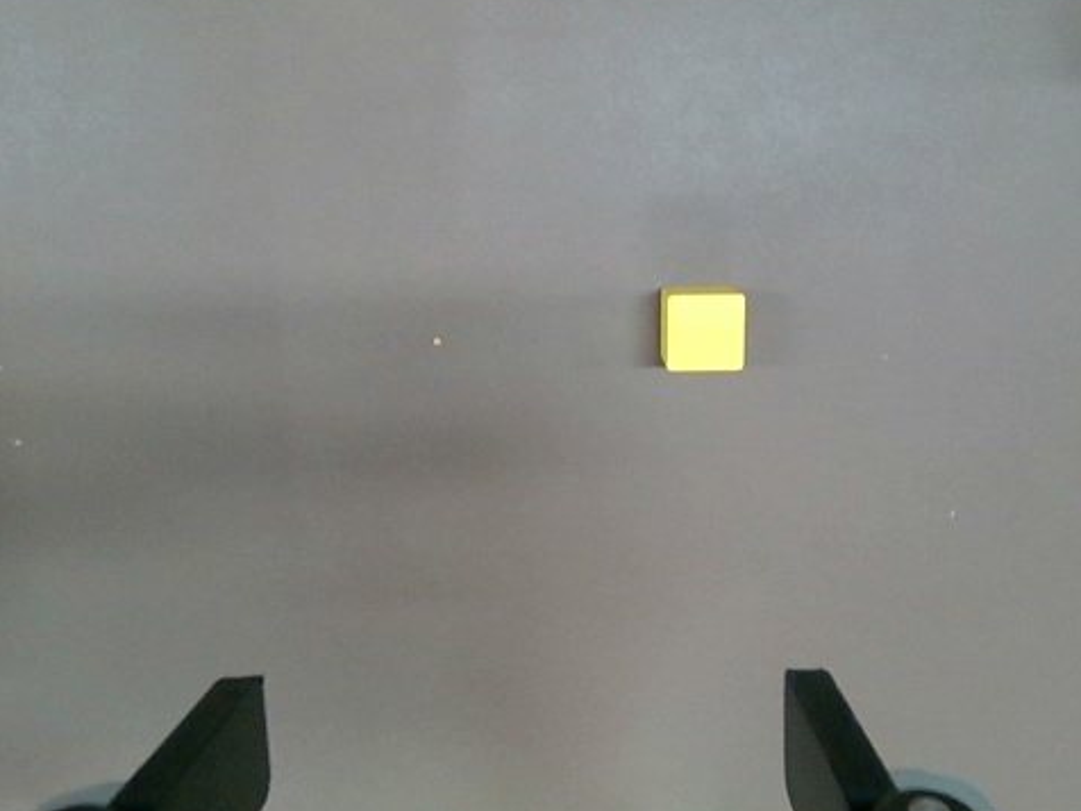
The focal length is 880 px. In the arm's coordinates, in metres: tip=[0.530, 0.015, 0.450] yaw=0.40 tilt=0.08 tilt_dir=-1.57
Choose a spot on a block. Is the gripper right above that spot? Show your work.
Block: pixel (705, 330)
Spot straight below the gripper: (583, 328)
Error right in the picture ≈ 0.078 m
Error up in the picture ≈ 0.005 m
Picture right, in the arm's axes = (cos(yaw), sin(yaw)) = (cos(0.40), sin(0.40)) = (0.921, 0.389)
Picture up, in the arm's axes = (-sin(yaw), cos(yaw)) = (-0.389, 0.921)
Move = error right * picture right + error up * picture up = 0.078 * (0.921, 0.389) + 0.005 * (-0.389, 0.921) = (0.070, 0.035) m
Goal = tip + move = (0.530, 0.015) + (0.070, 0.035) = (0.600, 0.050) m
Length of the move = sqrt(0.070^2 + 0.035^2) = 0.078 m
Lined up (within 0.02 m)? 0.078 >= 0.02, so no
